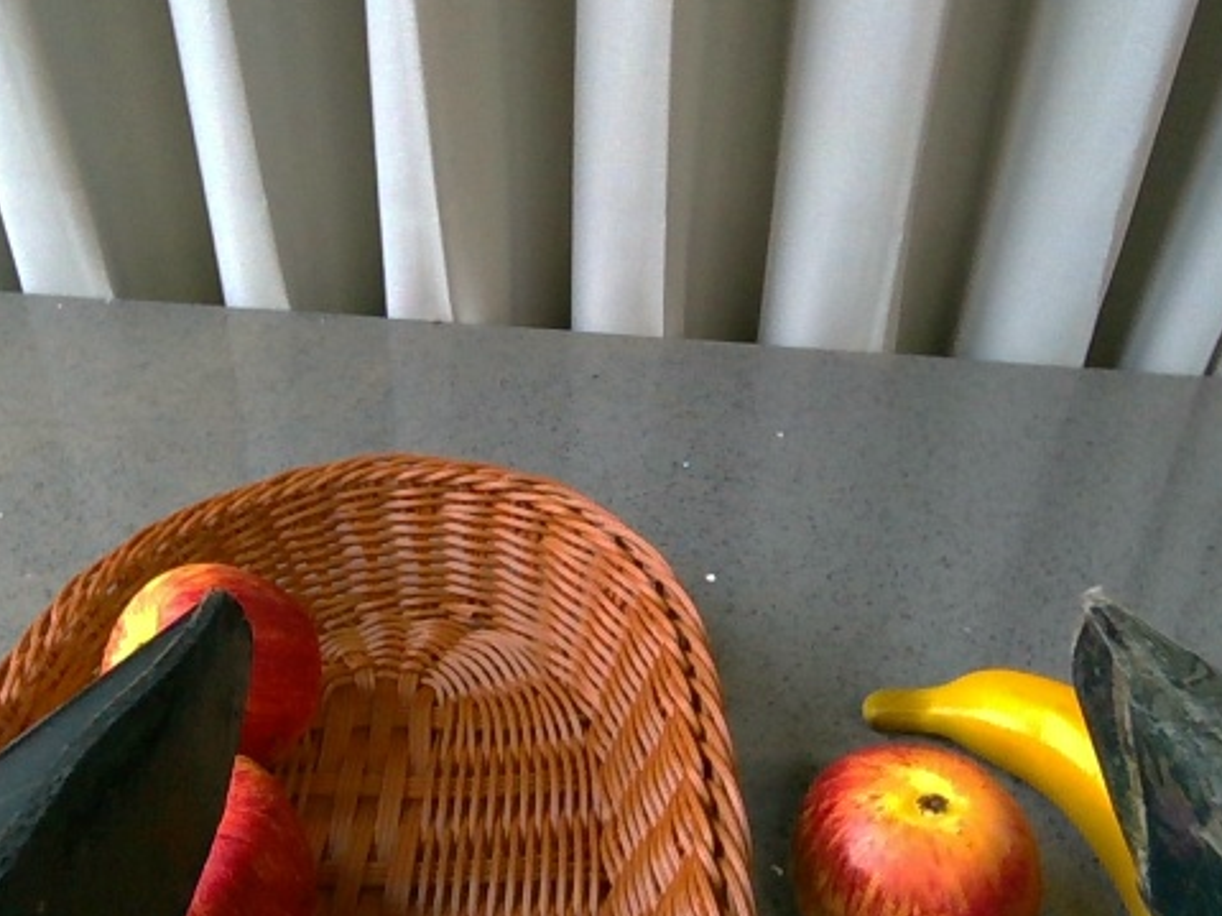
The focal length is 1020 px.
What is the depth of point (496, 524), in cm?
41.4
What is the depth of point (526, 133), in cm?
63.8
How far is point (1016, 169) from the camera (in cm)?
60.3
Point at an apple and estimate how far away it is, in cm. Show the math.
Location: (914, 848)
Edge pixels: (794, 848), (1039, 897)
Span in pixels = √((1039 - 794)² + (897 - 848)²) = 250 px
Physical span ≈ 7.0 cm
Depth = focal length · physical span / span in pixels = 1020 · 7.0 / 250 = 28.6 cm
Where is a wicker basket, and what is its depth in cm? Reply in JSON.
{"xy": [514, 776], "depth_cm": 35.5}
